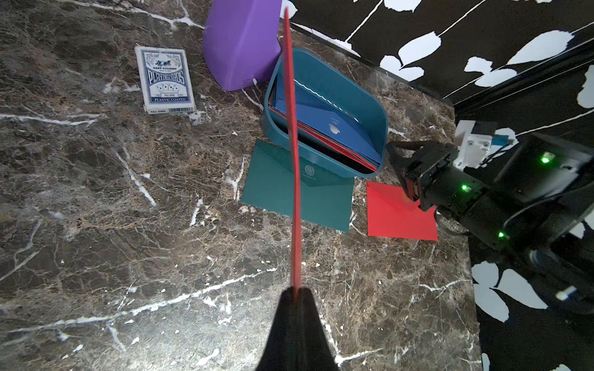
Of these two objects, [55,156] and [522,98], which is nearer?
[55,156]

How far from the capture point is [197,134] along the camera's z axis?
1.093 ft

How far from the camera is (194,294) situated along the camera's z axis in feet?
0.960

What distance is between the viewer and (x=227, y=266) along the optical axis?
1.036 feet

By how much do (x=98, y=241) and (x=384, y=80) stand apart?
0.646 meters

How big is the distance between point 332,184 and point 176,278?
29.9 centimetres

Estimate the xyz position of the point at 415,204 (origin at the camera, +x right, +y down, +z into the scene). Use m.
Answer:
(0.300, 0.055, 0.506)

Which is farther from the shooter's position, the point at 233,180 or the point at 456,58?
the point at 456,58

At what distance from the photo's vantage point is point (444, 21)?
450 millimetres

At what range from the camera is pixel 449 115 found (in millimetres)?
642

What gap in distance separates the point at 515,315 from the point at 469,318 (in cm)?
9.5

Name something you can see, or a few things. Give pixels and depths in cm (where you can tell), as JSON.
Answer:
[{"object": "held red envelope", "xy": [294, 160]}, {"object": "storage box", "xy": [350, 95], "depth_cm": 41.3}, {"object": "marble table", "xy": [128, 225], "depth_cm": 27.7}, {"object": "navy envelope", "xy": [331, 118]}, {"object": "card pack", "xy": [165, 80], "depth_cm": 31.0}, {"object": "green envelope", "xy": [273, 189], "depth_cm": 36.8}]

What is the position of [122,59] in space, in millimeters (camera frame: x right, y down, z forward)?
(-251, -168, 309)

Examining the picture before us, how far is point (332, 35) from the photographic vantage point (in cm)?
50.3

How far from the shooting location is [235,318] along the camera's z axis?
0.308 metres

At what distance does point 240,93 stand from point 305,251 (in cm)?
29.0

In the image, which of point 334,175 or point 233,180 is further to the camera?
point 334,175

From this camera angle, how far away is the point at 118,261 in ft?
0.873
